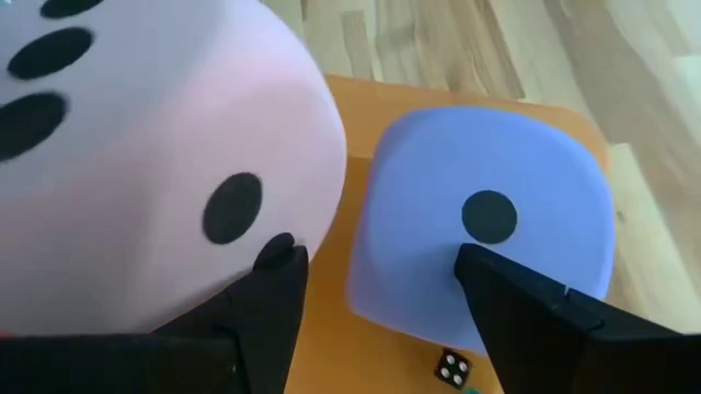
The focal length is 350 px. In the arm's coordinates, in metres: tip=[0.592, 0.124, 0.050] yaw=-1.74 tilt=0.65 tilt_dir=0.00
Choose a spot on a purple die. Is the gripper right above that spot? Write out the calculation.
Purple die: pixel (515, 164)
Where the gripper would land: (391, 255)
Gap right in the image ≈ 0.039 m
Gap up in the image ≈ 0.027 m
Image right, in the arm's axes = (cos(yaw), sin(yaw)) = (cos(-1.74), sin(-1.74)) = (-0.168, -0.986)
Image up, in the arm's axes = (-sin(yaw), cos(yaw)) = (0.986, -0.168)
Move = gap right × image right + gap up × image up = 0.039 × (-0.168, -0.986) + 0.027 × (0.986, -0.168) = (0.020, -0.043) m
Goal = tip + move = (0.592, 0.124) + (0.020, -0.043) = (0.612, 0.081) m
Length of the move = √(0.020² + (-0.043)²) = 0.047 m
Lined up (within 0.02 m)? 0.047 ≥ 0.02, so no
